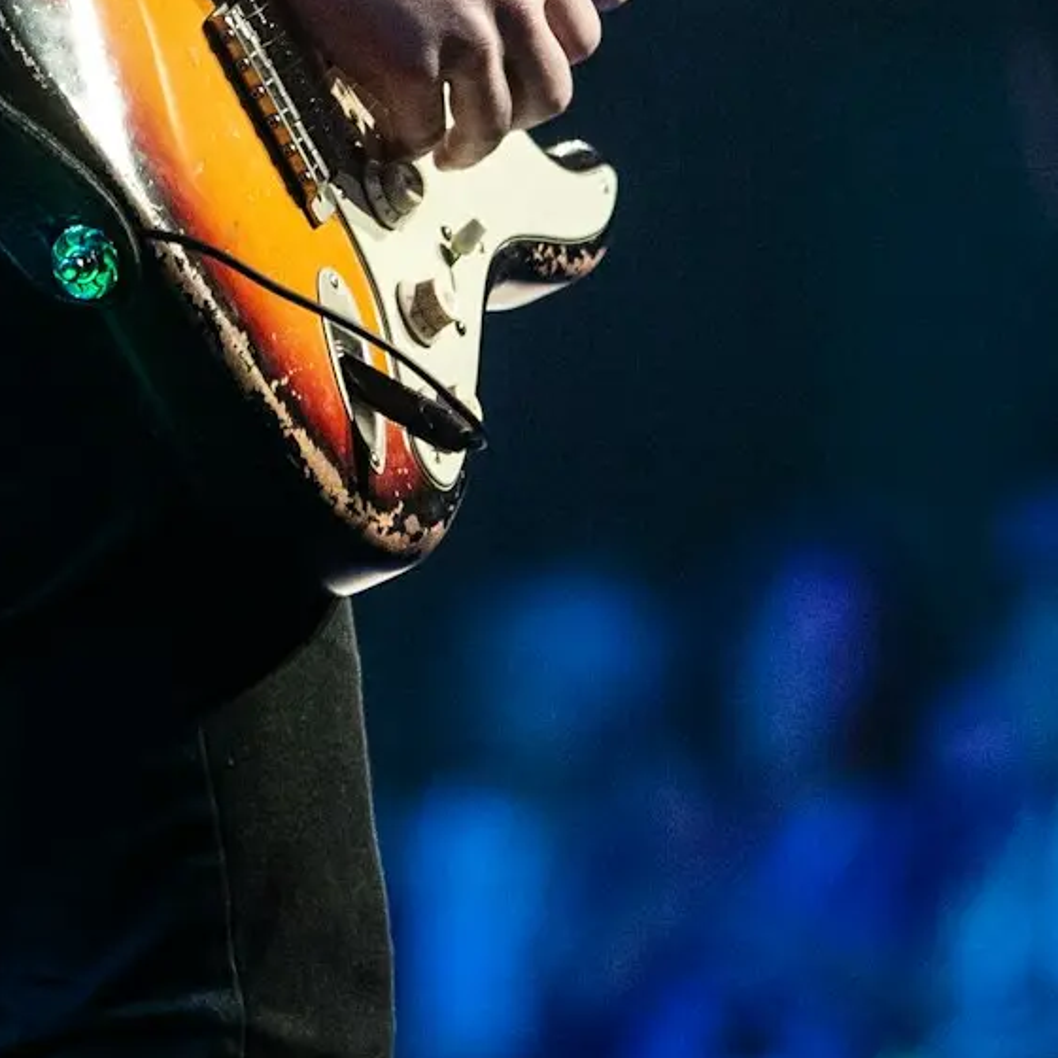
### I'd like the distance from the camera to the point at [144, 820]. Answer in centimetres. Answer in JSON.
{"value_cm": 200.1}

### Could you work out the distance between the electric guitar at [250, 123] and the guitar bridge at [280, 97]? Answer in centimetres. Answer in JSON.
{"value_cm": 4.0}

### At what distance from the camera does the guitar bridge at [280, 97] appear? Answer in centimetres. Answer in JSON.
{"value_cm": 217.7}

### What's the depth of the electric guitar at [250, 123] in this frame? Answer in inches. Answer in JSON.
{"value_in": 84.4}

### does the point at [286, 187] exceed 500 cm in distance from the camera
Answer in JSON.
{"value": false}

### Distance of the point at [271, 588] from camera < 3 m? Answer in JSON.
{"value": true}

